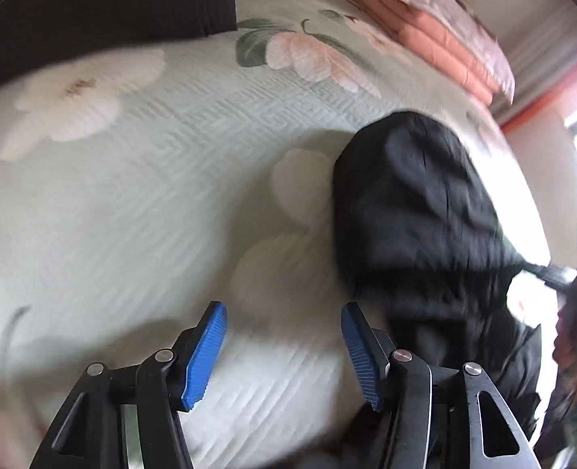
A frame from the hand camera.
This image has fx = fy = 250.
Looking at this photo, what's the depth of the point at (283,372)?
Estimated at 144 millimeters.
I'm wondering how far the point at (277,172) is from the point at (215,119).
The distance is about 72 millimeters.
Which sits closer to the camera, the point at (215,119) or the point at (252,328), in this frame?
The nearer one is the point at (252,328).
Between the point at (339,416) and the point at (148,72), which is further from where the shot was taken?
My answer is the point at (148,72).
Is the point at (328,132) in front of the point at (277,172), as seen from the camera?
No
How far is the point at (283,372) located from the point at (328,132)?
Estimated: 218 millimeters.
